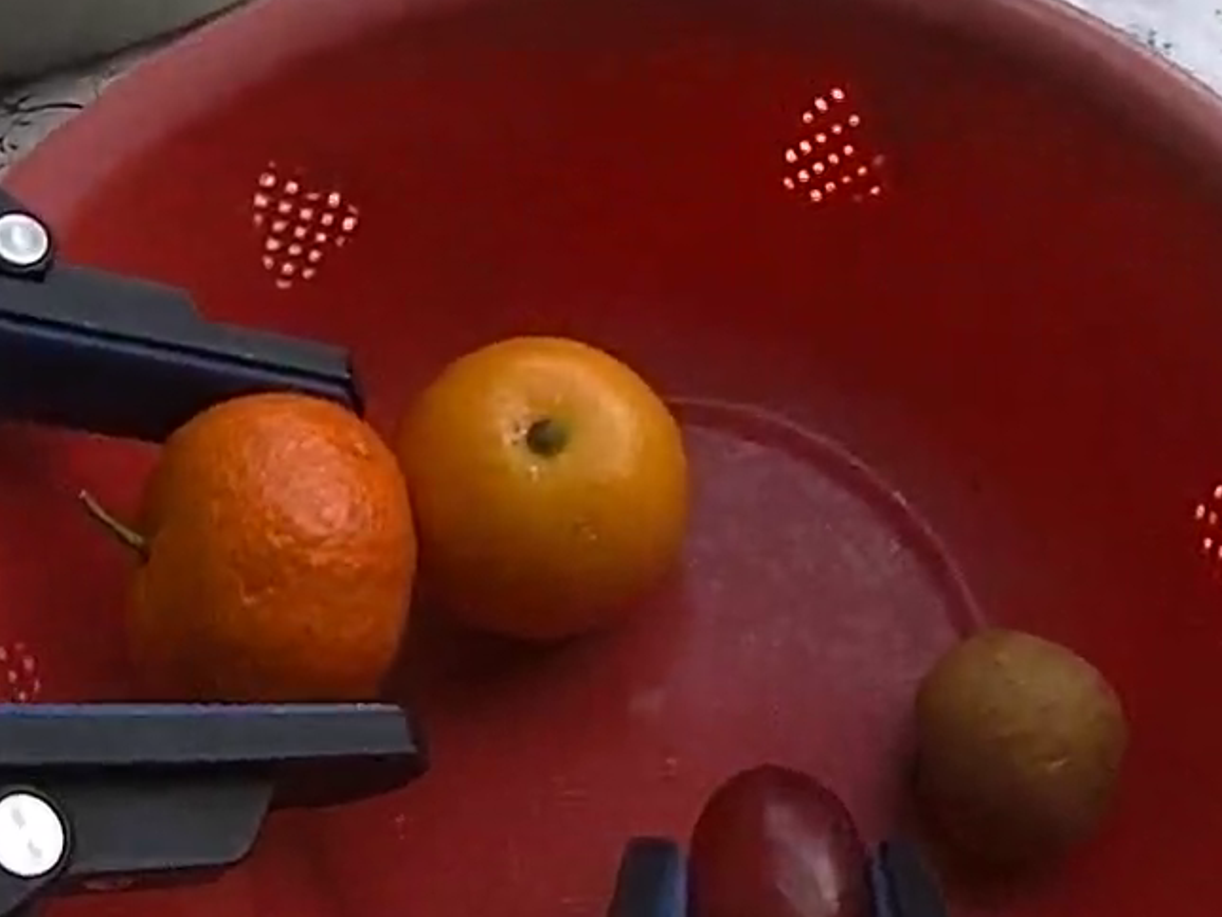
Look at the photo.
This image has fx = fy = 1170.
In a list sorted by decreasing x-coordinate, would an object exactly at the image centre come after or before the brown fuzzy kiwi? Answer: After.
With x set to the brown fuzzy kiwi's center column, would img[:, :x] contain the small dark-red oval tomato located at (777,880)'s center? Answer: Yes.
